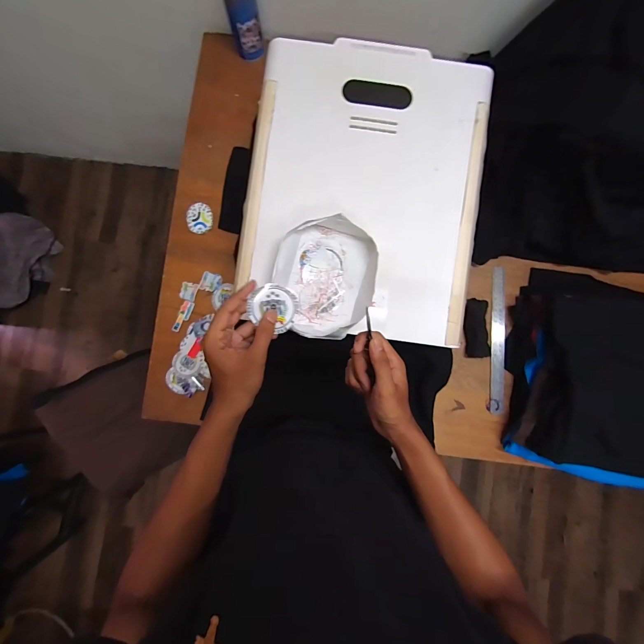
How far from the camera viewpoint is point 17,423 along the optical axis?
151.6 cm

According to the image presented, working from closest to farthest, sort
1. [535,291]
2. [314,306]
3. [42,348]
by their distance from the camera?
[314,306] → [535,291] → [42,348]

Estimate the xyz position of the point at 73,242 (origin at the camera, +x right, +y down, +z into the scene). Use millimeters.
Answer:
(-1202, -384, 1548)

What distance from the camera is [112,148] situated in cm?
156.0

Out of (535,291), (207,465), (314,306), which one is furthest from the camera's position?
(535,291)

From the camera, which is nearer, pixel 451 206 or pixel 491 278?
pixel 451 206

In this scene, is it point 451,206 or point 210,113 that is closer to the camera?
point 451,206

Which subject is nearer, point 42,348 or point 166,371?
point 166,371

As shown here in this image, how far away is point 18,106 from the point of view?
142.7 cm

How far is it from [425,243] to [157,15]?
1744 millimetres

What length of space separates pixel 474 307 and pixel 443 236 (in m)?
0.214

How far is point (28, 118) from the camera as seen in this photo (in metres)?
1.458

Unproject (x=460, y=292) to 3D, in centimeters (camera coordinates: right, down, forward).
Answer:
(23.8, -5.1, 54.9)

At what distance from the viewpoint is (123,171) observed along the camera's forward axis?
5.223 ft

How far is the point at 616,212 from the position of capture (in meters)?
0.565

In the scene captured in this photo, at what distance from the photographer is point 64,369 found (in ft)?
4.956

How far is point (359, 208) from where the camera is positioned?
0.556 meters

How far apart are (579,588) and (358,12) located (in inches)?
95.98

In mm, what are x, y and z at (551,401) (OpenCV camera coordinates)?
(437, 151, 608)

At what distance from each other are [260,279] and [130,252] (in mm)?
1263

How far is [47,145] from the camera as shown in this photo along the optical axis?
1506 millimetres

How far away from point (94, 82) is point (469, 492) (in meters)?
2.515

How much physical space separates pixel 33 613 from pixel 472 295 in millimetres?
2091
